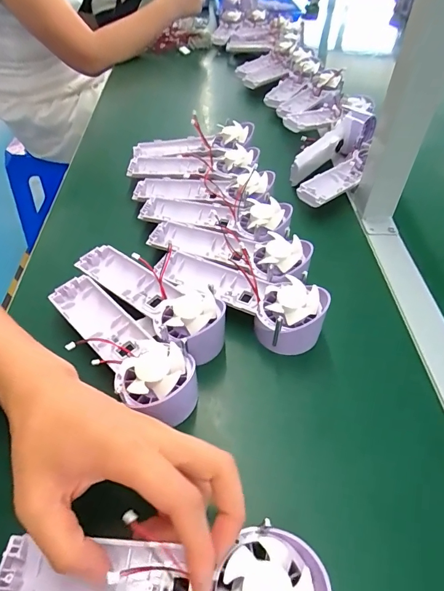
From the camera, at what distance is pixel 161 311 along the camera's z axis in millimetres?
364

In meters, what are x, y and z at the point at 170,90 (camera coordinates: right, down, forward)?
(-0.117, -0.469, 0.894)

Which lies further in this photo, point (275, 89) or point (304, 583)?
point (275, 89)

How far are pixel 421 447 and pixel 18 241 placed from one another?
2625 millimetres

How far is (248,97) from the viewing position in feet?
2.417

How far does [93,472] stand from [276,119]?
601 mm

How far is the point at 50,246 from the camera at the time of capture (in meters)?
1.319

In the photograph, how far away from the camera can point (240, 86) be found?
764mm

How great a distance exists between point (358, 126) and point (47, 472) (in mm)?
558

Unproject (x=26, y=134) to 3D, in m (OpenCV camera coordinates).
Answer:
(-0.530, -0.437, 1.062)

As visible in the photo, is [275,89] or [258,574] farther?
[275,89]

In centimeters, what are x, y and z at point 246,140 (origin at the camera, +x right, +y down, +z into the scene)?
(3.5, -22.2, 56.2)

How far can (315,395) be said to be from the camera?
0.359 metres

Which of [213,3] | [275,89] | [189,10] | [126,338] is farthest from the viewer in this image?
[213,3]

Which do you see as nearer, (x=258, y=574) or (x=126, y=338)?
(x=258, y=574)

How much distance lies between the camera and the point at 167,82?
89.6 cm

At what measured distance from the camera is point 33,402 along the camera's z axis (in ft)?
0.782

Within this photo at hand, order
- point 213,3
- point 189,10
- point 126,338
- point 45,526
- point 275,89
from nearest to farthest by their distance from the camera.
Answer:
point 45,526, point 126,338, point 275,89, point 189,10, point 213,3

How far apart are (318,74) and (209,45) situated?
0.384m

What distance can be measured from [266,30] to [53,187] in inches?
29.13

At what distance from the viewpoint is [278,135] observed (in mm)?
629

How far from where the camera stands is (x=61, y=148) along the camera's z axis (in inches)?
40.78

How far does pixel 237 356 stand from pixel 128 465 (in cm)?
18.8
